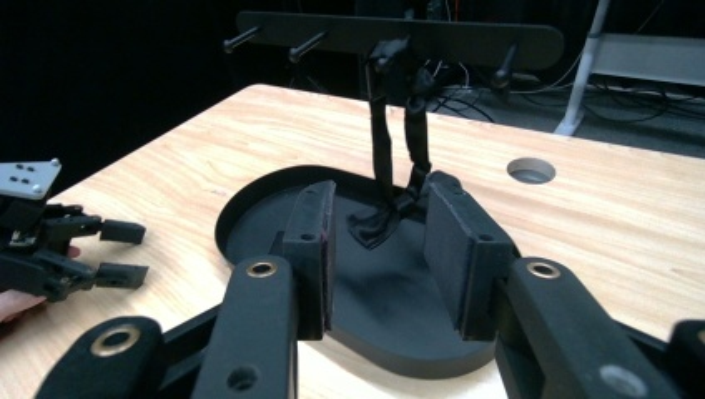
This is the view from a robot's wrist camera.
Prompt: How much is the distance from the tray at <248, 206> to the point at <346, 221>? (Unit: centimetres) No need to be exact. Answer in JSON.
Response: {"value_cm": 12}

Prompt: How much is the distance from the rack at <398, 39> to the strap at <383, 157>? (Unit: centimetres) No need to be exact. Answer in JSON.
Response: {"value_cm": 10}

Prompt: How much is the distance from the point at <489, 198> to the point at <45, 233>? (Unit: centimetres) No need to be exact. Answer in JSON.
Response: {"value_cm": 43}

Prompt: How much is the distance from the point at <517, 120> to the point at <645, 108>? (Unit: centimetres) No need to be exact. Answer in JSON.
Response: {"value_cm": 55}

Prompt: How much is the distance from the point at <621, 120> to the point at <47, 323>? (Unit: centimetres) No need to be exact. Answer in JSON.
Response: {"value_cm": 194}

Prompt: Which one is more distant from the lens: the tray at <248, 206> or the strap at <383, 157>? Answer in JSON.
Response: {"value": "tray"}

